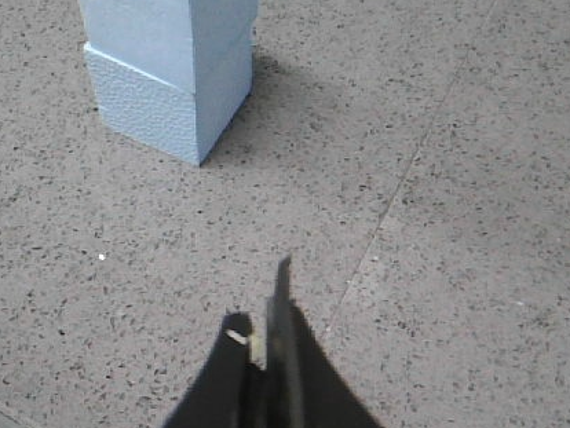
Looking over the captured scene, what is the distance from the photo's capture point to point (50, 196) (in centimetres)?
33.6

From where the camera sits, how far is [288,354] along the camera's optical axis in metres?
0.096

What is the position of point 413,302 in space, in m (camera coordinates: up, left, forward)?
(-0.040, -0.059, 0.320)

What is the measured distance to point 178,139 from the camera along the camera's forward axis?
0.338m

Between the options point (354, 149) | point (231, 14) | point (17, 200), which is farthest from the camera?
point (354, 149)

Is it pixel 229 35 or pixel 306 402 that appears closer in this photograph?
pixel 306 402

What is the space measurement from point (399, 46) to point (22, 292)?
0.831 ft

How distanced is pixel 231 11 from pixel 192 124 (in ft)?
0.187

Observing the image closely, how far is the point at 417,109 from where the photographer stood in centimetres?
38.2

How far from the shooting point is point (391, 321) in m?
0.314

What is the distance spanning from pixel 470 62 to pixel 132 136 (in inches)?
7.96

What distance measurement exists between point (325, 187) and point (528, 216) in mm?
102

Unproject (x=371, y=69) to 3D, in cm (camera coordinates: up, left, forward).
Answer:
(8.5, -5.0, 39.6)

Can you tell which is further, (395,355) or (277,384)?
(395,355)

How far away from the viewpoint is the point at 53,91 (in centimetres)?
37.1

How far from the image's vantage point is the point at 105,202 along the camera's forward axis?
0.336 m

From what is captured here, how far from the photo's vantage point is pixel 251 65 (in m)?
0.360

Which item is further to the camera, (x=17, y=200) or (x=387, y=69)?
(x=387, y=69)

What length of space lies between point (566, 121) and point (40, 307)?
293 millimetres

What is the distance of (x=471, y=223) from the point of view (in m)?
0.345

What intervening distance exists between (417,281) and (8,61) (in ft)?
0.842

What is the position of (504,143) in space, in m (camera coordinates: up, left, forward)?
(0.038, -0.118, 0.373)

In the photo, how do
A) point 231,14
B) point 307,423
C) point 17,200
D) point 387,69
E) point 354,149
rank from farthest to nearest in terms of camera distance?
point 387,69, point 354,149, point 17,200, point 231,14, point 307,423
